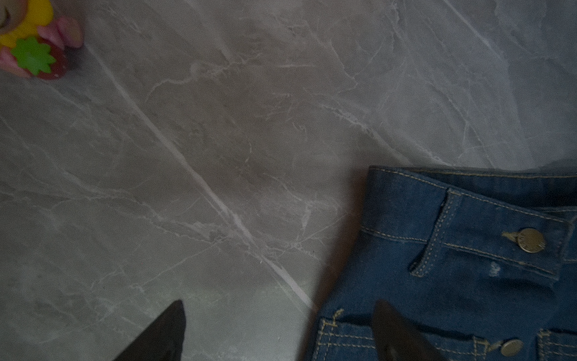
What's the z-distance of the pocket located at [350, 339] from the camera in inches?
approx. 6.1 inches
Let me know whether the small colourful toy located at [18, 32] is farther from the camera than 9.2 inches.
no
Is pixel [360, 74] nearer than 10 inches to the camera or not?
yes
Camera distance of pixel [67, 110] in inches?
approx. 5.6 inches
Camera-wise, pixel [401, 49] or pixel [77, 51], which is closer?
pixel [77, 51]
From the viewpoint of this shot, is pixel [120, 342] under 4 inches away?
no
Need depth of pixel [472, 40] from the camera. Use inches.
approx. 7.6 inches
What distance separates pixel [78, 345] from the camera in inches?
approx. 5.4 inches
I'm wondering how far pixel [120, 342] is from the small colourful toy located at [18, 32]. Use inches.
approx. 7.0 inches
